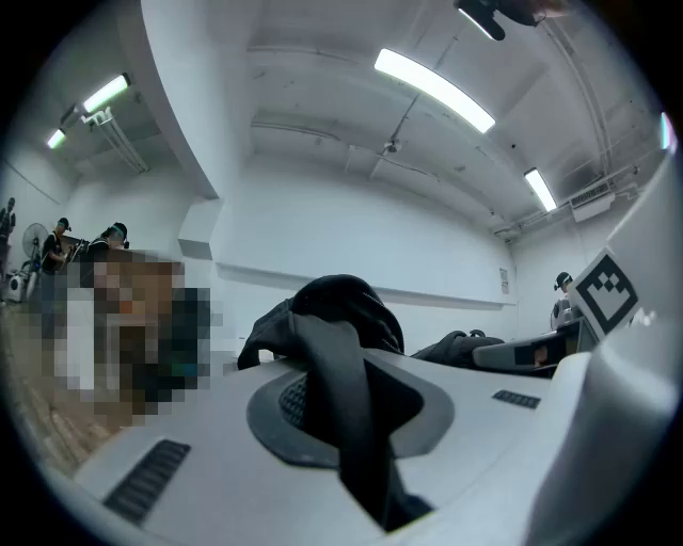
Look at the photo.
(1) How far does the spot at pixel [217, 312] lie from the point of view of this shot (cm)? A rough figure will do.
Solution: 143cm
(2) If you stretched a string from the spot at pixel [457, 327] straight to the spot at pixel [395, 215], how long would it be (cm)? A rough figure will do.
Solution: 192cm
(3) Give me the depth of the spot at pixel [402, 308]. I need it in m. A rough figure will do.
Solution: 1.92m
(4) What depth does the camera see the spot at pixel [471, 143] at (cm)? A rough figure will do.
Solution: 134cm
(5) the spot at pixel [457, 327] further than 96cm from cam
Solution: Yes
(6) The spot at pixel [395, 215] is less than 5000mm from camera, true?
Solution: Yes
